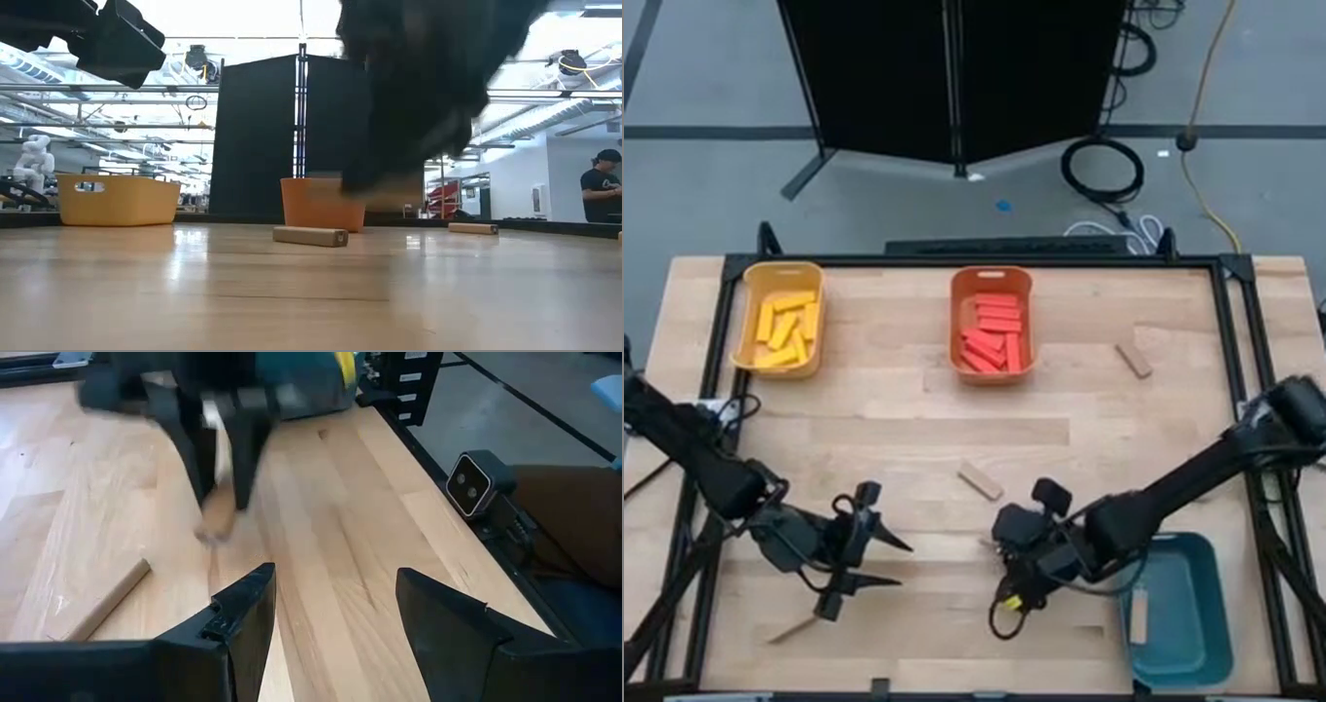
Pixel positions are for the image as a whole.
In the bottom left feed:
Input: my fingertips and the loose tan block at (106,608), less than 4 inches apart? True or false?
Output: False.
